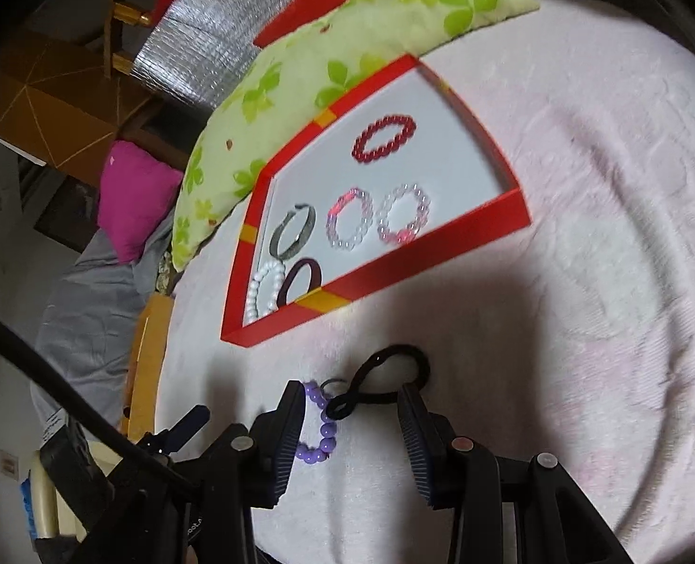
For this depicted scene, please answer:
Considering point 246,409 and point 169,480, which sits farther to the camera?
point 246,409

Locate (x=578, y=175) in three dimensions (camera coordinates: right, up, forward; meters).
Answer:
(0.132, 0.067, 0.121)

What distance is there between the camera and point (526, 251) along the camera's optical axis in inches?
5.04

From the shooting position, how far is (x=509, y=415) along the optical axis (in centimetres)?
10.3

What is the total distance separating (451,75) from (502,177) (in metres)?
0.18

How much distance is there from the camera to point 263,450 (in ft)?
0.24

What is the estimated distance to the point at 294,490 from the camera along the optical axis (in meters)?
0.17

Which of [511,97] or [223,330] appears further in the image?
[223,330]

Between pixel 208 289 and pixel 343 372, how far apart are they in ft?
1.11

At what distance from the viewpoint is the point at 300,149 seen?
0.37 m

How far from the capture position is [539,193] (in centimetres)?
13.6

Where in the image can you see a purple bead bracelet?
(320,433)

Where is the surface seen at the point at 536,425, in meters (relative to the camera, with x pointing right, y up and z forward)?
(0.081, -0.058, 0.094)

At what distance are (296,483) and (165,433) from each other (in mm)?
128

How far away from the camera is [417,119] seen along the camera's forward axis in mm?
229

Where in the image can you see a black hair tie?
(381, 382)

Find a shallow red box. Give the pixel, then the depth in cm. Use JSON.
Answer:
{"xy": [428, 251], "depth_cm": 15.0}

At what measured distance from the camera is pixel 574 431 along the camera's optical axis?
8.1 cm

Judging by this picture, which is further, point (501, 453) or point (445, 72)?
point (445, 72)

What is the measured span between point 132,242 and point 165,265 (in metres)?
0.24
